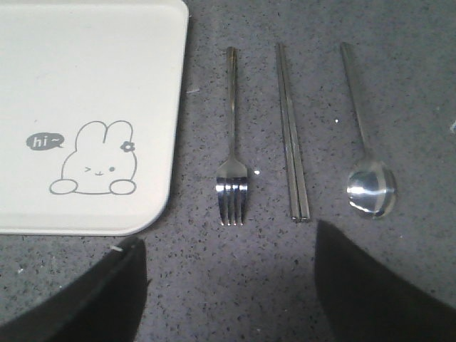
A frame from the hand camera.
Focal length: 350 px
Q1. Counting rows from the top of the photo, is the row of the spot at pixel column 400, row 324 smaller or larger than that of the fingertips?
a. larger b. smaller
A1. a

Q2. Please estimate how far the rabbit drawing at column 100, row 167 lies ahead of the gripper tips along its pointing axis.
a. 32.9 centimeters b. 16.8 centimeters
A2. b

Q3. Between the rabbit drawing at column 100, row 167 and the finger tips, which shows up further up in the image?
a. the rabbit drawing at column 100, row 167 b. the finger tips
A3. a

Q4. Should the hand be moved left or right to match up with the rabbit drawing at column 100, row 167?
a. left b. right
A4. a

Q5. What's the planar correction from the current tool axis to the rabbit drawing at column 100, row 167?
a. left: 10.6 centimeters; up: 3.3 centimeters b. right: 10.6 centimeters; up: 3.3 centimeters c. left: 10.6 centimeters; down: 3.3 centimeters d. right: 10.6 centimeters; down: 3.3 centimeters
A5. c

